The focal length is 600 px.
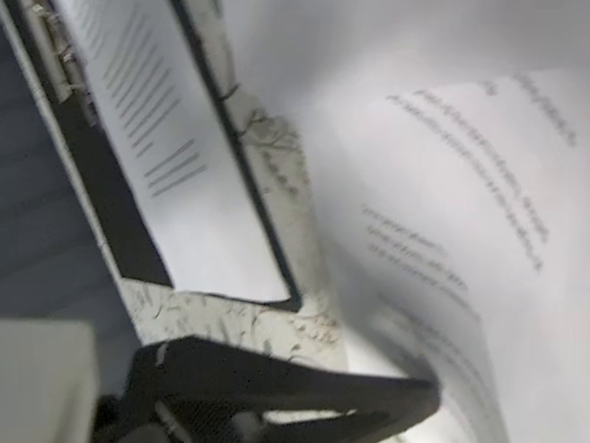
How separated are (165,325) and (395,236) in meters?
0.469

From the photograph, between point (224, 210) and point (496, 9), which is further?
point (224, 210)

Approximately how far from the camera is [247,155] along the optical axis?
0.270 m

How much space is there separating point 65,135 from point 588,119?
2.126 feet

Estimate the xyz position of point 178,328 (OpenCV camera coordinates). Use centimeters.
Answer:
(-8.7, 7.8, 57.4)

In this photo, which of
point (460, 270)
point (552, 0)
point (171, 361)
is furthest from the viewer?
point (171, 361)

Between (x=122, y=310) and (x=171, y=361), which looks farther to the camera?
(x=122, y=310)

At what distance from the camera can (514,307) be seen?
14.3cm

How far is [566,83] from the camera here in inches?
3.94

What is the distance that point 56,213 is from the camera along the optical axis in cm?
84.6

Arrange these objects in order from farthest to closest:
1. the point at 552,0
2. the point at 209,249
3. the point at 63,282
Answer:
the point at 63,282, the point at 209,249, the point at 552,0

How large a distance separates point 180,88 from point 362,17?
0.165 m

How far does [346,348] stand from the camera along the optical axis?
0.843 ft

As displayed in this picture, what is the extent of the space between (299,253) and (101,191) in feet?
1.308

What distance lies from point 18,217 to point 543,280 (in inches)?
31.14

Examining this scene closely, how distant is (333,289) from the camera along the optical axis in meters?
0.245

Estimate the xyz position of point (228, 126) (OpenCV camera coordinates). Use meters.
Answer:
(-0.026, -0.039, 0.272)

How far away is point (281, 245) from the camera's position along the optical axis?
0.276 meters

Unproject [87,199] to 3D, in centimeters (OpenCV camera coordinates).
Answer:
(-20.0, -2.8, 71.6)

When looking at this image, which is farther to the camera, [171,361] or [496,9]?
[171,361]

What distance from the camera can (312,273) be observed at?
25.7 cm

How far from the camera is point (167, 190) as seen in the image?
0.393 m

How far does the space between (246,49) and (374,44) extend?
0.286ft
